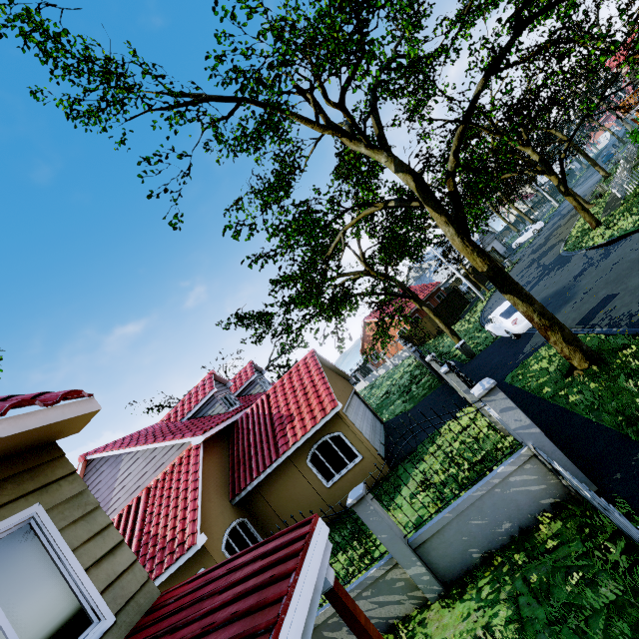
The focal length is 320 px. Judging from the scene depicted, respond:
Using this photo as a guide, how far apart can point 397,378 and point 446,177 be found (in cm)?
2223

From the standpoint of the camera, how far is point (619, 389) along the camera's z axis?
7.05 meters

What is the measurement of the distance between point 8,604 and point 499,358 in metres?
16.0

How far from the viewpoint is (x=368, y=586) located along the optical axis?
6359 mm

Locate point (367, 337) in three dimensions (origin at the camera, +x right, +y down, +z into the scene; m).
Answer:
(6.65, 2.54, 43.88)

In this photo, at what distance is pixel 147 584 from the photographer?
3.54 m

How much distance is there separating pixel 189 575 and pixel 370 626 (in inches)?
452

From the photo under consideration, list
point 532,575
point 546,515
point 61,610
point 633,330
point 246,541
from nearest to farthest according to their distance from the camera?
point 61,610
point 532,575
point 546,515
point 633,330
point 246,541

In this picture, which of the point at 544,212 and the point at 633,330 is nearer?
the point at 633,330

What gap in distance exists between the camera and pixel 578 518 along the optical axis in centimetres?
517

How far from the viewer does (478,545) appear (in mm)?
5988

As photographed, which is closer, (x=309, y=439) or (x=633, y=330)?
(x=633, y=330)

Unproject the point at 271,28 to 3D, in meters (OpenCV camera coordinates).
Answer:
(-1.11, -6.66, 7.31)

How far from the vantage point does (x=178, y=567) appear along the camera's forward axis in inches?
445

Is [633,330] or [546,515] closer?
[546,515]

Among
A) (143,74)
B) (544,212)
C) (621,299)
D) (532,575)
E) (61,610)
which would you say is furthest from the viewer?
(544,212)

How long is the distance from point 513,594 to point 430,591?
1590 mm

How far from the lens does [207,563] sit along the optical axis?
36.4 feet

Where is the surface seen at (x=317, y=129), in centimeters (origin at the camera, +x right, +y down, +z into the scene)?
(-9, -653, 1098)

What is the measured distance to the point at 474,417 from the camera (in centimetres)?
1123

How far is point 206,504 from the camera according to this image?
12492 millimetres

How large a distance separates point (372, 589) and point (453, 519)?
2.17 m

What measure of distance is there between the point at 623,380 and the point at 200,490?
44.7ft
